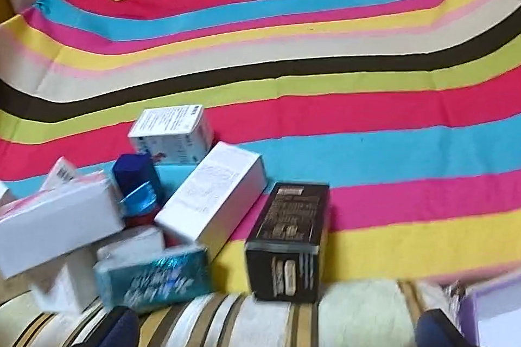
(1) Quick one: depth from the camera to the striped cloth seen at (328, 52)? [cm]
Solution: The z-distance from the camera to the striped cloth seen at (328, 52) is 39.3 cm.
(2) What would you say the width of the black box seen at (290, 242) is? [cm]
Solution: The breadth of the black box seen at (290, 242) is about 3.7 cm.
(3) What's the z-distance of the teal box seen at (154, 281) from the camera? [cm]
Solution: In camera coordinates, the teal box seen at (154, 281) has a depth of 17.6 cm.
